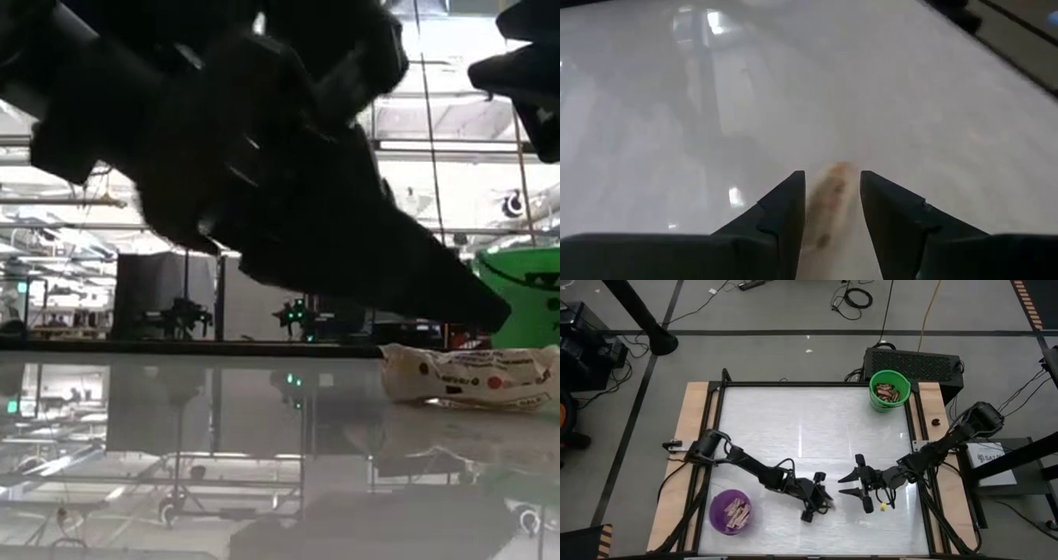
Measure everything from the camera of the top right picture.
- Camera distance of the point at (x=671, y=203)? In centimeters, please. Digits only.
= 14.2
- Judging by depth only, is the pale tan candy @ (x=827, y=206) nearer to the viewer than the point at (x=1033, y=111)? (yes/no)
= Yes
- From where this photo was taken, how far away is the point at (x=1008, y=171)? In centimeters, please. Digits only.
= 14.2
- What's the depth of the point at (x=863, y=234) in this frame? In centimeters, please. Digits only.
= 12.6
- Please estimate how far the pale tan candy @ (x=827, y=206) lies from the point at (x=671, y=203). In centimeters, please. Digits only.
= 8.8
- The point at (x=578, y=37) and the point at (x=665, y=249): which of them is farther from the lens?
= point at (x=578, y=37)
